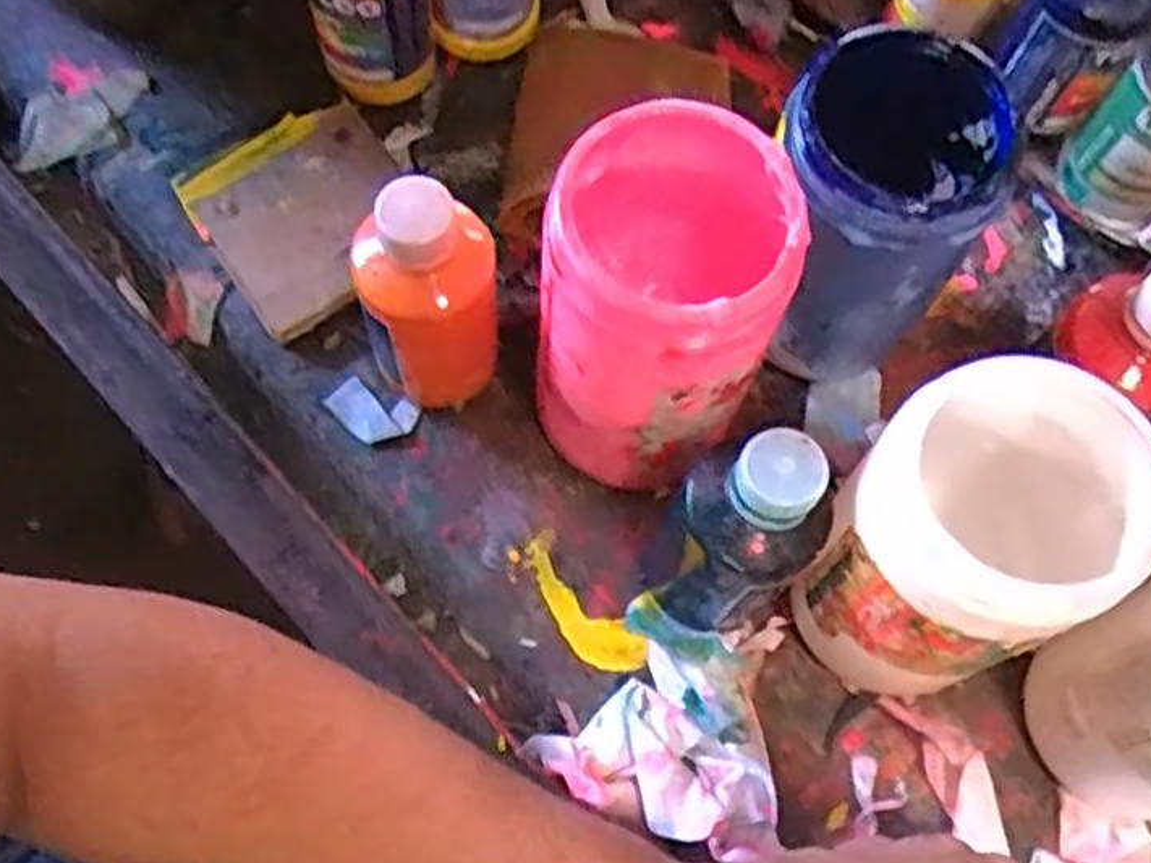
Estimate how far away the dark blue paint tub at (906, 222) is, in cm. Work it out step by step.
Opposite edges: (882, 22), (862, 373)
True size ≈ 15.5 cm
Size in the image = √((882 - 862)² + (373 - 22)²) = 352 px
Focal length ≈ 1080 px
Depth = focal length · true size / size in the image = 1080 · 15.5 / 352 = 47.6 cm
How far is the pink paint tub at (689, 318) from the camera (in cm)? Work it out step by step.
Opposite edges: (664, 98), (664, 487)
True size ≈ 16.5 cm
Size in the image = 487 - 98 = 389 px
Depth = focal length · true size / size in the image = 1080 · 16.5 / 389 = 45.8 cm
